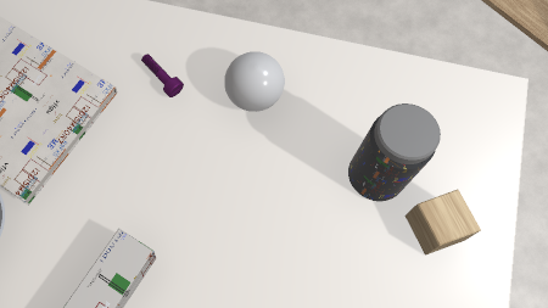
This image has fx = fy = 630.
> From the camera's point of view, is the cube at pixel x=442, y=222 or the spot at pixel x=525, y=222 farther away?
The spot at pixel x=525, y=222.
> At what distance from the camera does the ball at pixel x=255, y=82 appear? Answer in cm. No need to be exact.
About 67 centimetres.
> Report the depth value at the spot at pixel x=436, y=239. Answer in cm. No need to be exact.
About 64 centimetres.
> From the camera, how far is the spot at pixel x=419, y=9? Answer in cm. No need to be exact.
About 156 centimetres.
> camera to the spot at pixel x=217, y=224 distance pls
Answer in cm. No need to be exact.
About 67 centimetres.
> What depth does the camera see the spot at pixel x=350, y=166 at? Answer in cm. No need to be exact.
About 69 centimetres.
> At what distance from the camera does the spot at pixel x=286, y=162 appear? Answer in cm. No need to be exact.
About 71 centimetres.
